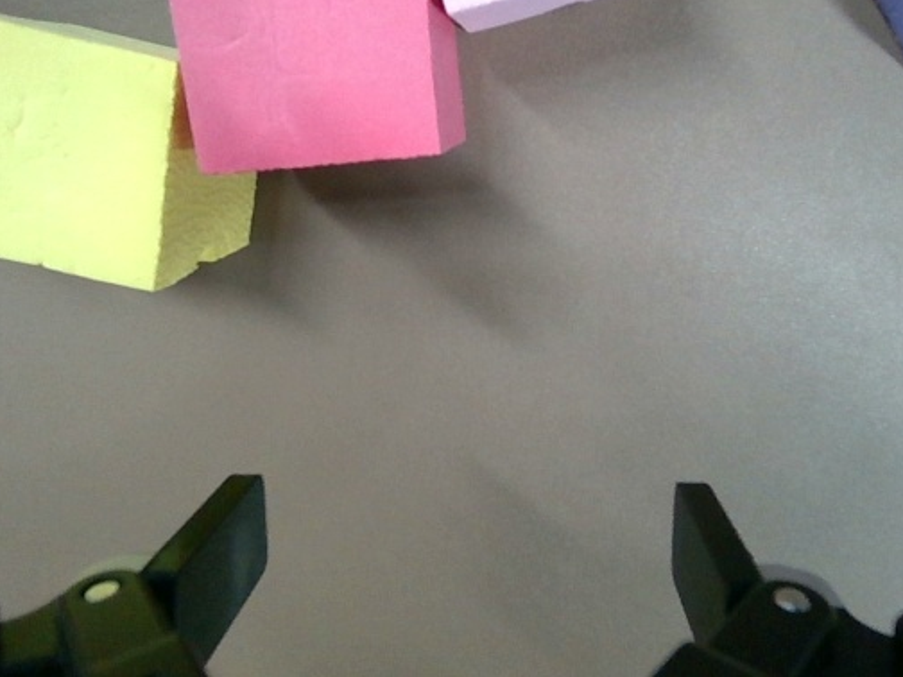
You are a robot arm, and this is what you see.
Q1. If x-coordinates increased from the right edge toward the left edge, would the yellow block at (68, 174) have a higher x-coordinate than the pink block at (316, 36)?
A) yes
B) no
A1. A)

Q2. If a plan requires the yellow block at (68, 174) to be right of the gripper in the camera view, is that requirement met?
A) no
B) yes
A2. A)

